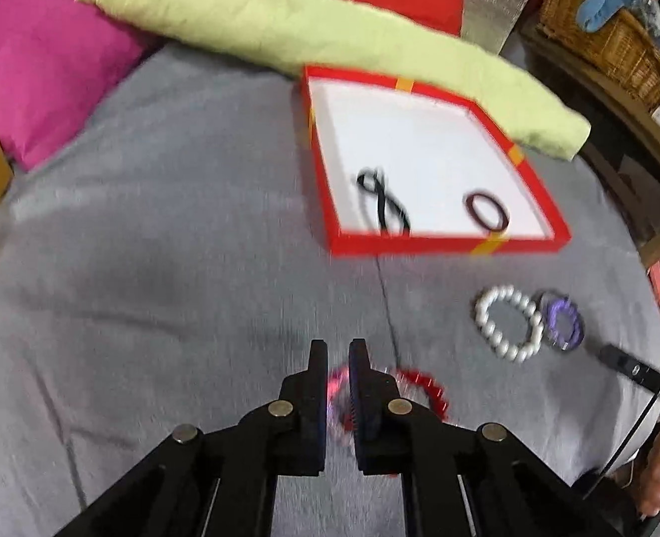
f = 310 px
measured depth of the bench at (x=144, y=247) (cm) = 17.8
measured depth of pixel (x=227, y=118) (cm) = 26.4
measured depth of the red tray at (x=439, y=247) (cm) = 22.1
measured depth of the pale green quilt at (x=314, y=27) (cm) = 27.7
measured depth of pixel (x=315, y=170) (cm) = 25.1
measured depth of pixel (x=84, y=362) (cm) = 13.1
